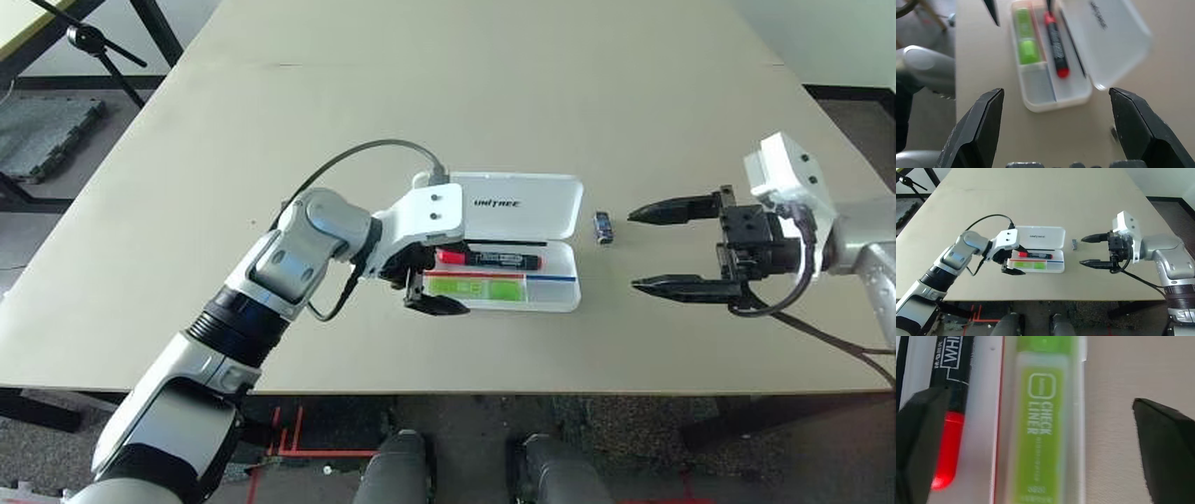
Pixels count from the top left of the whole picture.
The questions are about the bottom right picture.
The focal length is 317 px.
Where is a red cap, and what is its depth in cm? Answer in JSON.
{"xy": [949, 450], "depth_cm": 13.4}
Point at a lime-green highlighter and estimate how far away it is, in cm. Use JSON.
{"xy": [1041, 406], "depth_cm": 13.7}
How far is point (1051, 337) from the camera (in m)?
0.15
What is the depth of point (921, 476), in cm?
8.3
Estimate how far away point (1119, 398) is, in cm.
14.9
